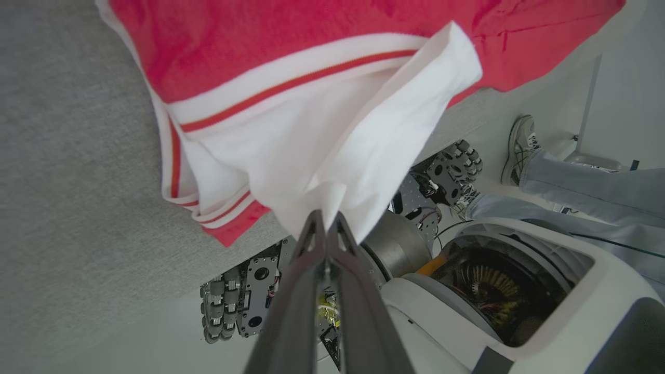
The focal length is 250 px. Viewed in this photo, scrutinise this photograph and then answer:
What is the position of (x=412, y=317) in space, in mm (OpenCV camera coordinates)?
(80, 117, 250)

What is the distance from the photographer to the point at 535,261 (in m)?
0.264

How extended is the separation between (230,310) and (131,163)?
314 millimetres

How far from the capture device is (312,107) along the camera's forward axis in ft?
0.428

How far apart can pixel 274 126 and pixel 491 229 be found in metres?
0.306

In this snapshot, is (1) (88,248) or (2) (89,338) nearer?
(1) (88,248)

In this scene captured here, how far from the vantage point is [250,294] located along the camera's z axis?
384mm

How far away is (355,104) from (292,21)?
0.048 meters

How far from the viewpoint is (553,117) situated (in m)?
1.165

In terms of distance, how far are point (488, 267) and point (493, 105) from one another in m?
0.191

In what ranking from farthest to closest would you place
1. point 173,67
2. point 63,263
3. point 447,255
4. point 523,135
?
point 523,135 > point 447,255 > point 63,263 > point 173,67

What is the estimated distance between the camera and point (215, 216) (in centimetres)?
13.9

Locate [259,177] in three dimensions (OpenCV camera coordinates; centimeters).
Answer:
(-3.7, -1.1, 13.1)

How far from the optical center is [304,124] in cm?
13.1

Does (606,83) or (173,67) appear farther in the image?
(606,83)

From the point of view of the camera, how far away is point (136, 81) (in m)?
0.109

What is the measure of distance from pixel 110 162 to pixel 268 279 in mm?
317

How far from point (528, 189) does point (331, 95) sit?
1147 mm

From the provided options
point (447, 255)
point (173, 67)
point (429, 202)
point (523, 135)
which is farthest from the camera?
point (523, 135)

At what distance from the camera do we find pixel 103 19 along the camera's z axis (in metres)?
0.092

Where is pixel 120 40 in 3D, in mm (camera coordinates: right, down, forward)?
(-88, -66, 101)

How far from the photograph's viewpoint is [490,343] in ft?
0.658

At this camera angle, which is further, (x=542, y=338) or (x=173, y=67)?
(x=542, y=338)
